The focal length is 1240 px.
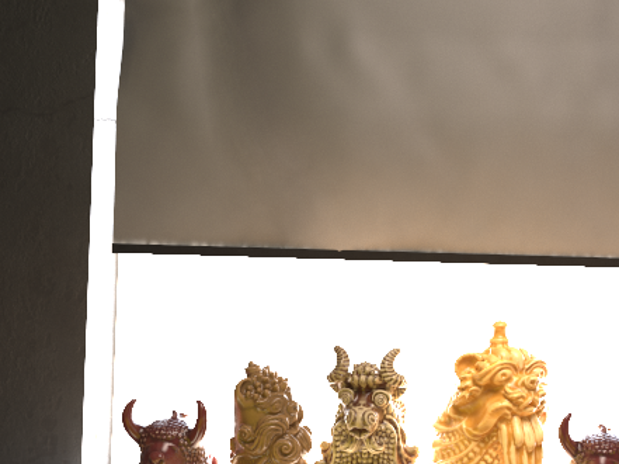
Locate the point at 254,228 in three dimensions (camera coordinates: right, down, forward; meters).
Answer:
(-0.16, -0.01, 3.79)

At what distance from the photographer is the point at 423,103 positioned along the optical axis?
3.68 m

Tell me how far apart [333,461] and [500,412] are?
458 millimetres

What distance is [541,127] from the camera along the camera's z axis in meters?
3.63

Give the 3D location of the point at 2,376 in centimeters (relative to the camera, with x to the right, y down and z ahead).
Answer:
(-91, 43, 389)

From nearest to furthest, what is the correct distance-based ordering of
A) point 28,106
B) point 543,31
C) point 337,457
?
point 337,457 < point 543,31 < point 28,106

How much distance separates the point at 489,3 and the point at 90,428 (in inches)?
69.6

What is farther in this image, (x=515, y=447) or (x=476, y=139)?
(x=476, y=139)

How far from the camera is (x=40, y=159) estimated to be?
3876mm

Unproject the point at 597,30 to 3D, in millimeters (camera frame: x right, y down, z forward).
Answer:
(854, -601, 3612)

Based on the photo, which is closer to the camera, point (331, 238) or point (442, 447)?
point (442, 447)

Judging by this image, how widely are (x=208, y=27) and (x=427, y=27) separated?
664 mm

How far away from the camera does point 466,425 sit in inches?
118

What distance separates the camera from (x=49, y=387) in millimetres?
3874

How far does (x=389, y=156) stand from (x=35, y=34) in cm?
114

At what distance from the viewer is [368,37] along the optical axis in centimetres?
371

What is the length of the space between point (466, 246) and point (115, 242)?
1.06m

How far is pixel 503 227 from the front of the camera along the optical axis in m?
3.66

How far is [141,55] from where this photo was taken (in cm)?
383

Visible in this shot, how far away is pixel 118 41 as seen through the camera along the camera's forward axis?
4048mm

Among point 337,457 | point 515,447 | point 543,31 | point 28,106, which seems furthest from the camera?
point 28,106

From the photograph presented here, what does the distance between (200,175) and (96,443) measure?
0.91 meters
